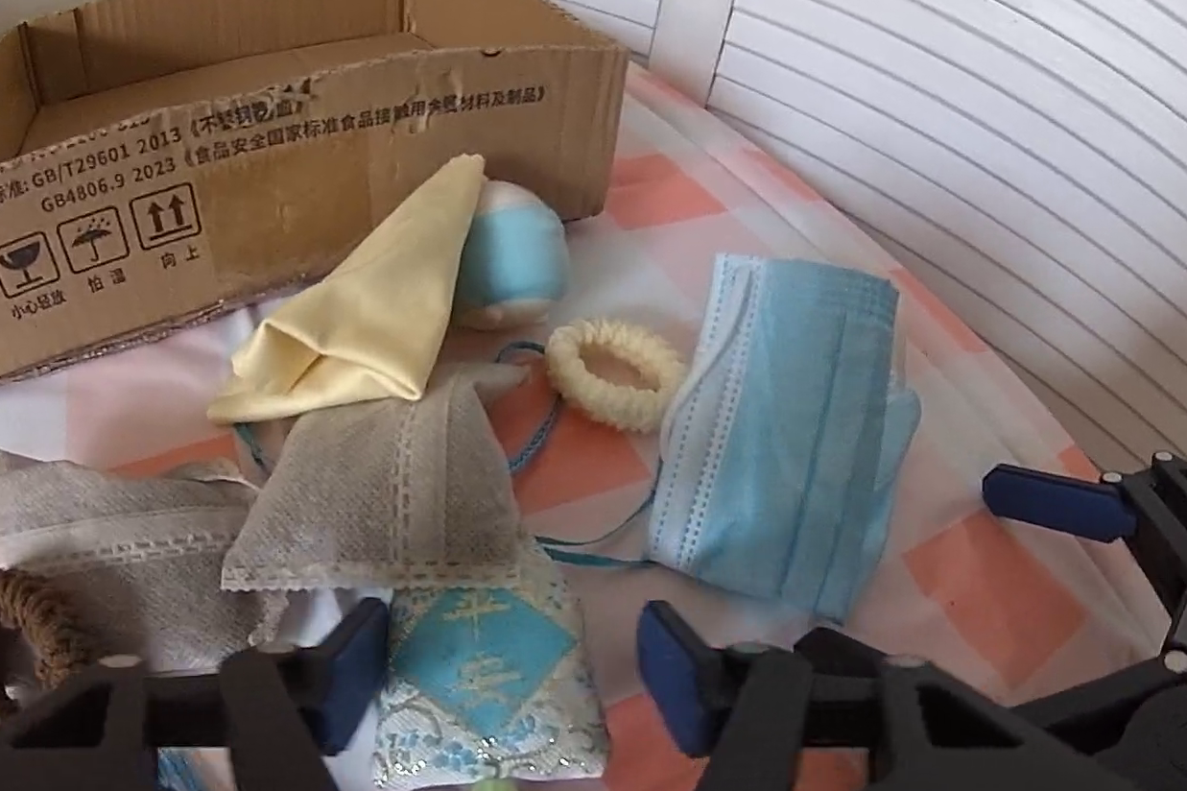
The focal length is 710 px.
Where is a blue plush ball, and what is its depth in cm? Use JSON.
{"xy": [518, 252], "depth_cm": 20.4}
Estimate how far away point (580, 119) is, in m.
0.23
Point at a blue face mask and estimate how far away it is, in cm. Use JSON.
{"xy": [792, 435], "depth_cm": 15.4}
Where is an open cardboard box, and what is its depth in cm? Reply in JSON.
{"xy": [259, 137], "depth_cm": 18.2}
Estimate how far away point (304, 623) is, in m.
0.16
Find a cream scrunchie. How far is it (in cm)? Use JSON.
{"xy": [614, 372], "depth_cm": 22.1}
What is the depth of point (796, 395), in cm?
15.5
